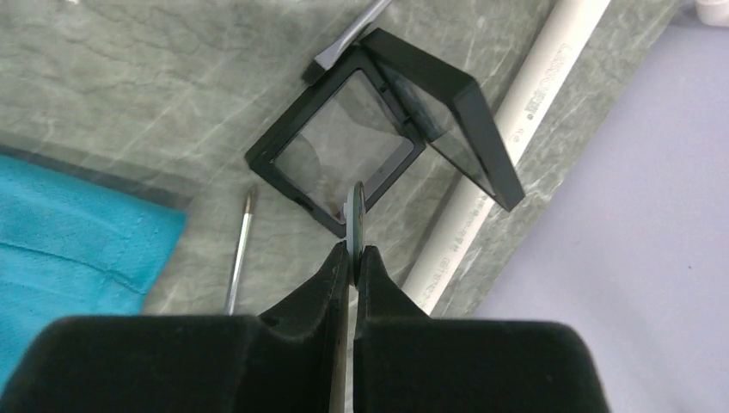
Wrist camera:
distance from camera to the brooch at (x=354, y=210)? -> Around 13.4 centimeters.
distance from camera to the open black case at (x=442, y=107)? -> Around 12.3 centimeters.
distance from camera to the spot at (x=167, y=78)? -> Around 13.1 centimeters.
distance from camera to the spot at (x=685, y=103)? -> Around 32.2 centimeters.
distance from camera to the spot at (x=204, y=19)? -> Around 12.9 centimeters.
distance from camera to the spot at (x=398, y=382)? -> Around 3.0 centimeters.
